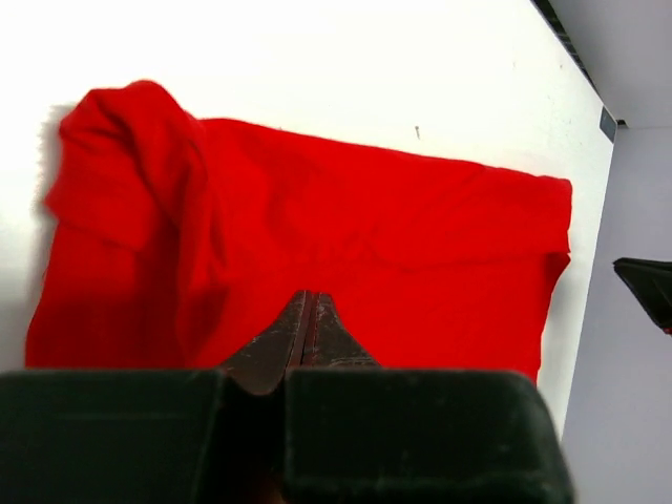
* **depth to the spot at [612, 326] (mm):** 764
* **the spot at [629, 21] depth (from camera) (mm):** 475
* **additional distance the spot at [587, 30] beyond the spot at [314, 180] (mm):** 282
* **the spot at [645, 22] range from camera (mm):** 471
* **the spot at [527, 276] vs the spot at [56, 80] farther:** spot at [527, 276]
